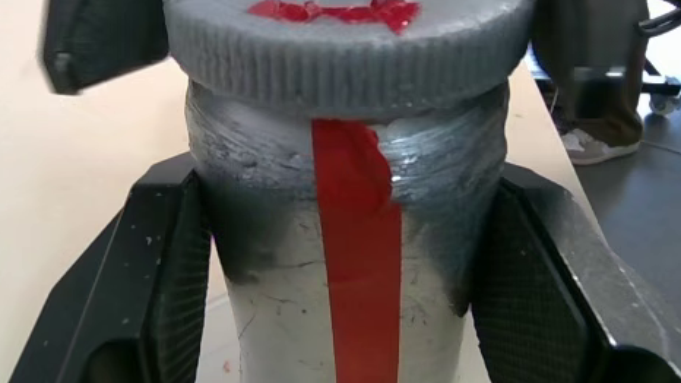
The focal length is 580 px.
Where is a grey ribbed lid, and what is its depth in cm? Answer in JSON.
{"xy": [351, 27], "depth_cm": 6.0}
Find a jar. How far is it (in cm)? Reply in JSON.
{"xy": [345, 320], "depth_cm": 7.7}
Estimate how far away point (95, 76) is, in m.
0.078
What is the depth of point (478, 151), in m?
0.069
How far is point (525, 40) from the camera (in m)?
0.067
